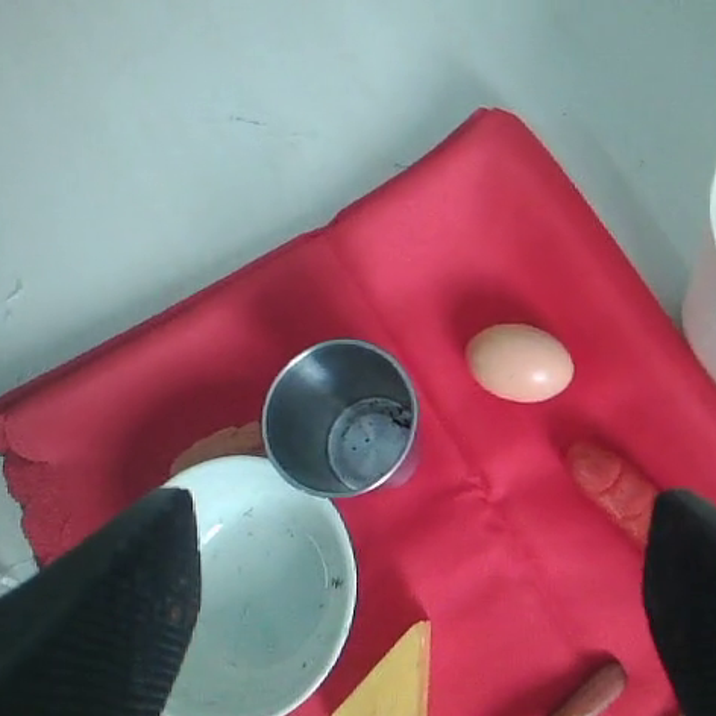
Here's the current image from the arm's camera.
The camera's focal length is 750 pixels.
Using the camera on the wrist, should the hand be nudged up or down to point right at the yellow cheese wedge? Answer: down
Would you say the cup is left or right of the gripper? Answer: left
The yellow cheese wedge — how far ahead of the fingertips along the approach axis? Give it in mm. Answer: 177 millimetres
find the forward offset of the cup from the fingertips along the gripper's pointing direction
Give it in mm. Answer: 297 millimetres
I need to center on the yellow cheese wedge. Shift left or right? Answer: left
